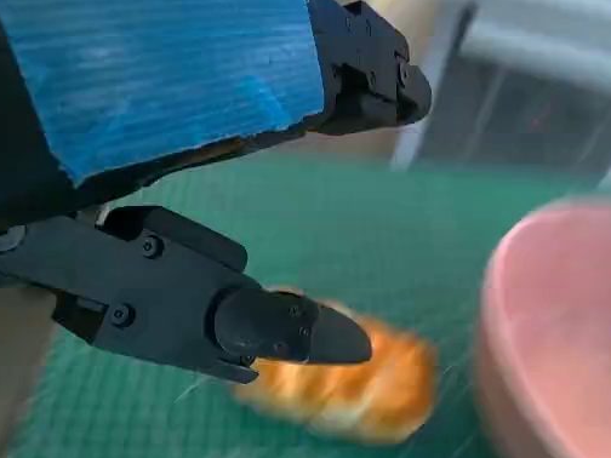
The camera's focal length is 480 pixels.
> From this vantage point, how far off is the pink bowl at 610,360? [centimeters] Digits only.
27.9
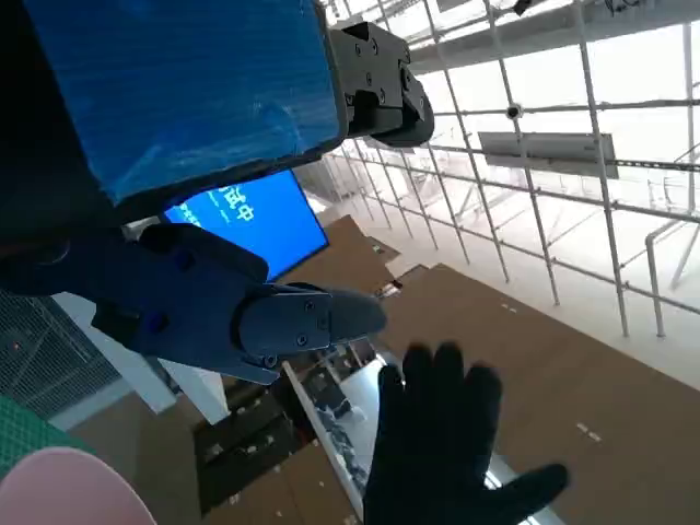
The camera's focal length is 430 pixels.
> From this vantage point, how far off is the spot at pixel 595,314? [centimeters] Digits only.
289.8
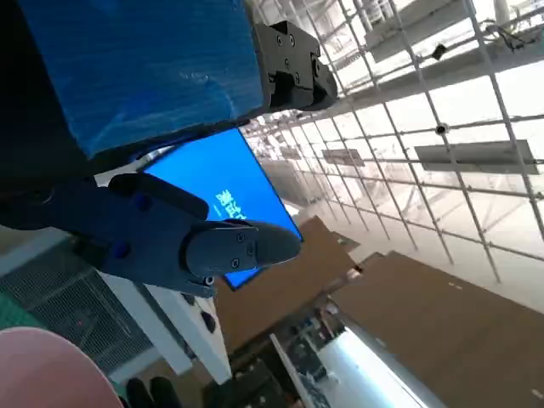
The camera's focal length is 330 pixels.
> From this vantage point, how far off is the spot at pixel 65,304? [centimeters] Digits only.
115.0
